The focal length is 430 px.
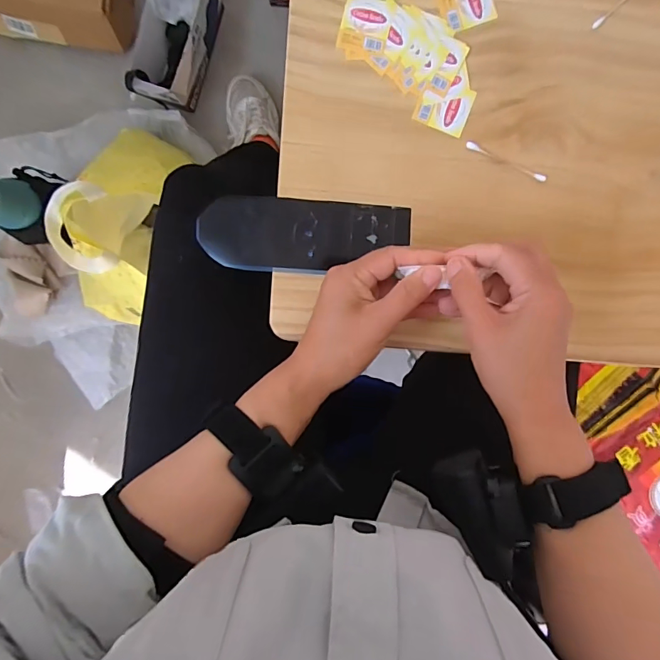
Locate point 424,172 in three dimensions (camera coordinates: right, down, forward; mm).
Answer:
(79, -132, 351)

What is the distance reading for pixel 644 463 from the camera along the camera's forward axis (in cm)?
90.7

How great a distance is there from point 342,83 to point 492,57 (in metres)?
0.125

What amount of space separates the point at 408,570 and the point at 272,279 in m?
0.243

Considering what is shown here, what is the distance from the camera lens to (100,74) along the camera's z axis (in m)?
0.908

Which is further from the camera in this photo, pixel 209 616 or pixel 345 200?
pixel 345 200

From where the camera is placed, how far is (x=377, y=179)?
1.155ft

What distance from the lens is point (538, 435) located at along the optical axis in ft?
0.819

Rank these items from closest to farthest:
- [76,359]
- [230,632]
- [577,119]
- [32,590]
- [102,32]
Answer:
1. [230,632]
2. [32,590]
3. [577,119]
4. [76,359]
5. [102,32]

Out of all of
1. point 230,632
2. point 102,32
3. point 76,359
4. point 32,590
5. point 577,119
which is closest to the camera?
point 230,632

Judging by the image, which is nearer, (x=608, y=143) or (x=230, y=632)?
(x=230, y=632)

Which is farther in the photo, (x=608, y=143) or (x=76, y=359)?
(x=76, y=359)

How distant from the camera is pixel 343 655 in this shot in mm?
177

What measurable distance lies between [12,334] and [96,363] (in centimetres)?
15.4

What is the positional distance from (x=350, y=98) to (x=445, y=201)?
11.5 centimetres

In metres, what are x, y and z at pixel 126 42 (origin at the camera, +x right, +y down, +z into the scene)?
(-0.397, -0.567, 0.850)

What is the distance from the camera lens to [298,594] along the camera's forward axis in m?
0.193

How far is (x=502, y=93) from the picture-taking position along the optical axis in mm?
342

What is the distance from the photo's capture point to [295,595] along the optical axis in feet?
0.628

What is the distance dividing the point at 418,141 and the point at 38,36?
908mm

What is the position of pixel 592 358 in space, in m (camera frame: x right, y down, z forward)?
(0.232, 0.024, 0.368)

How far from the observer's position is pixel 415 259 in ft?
0.972

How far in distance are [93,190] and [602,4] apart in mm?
563
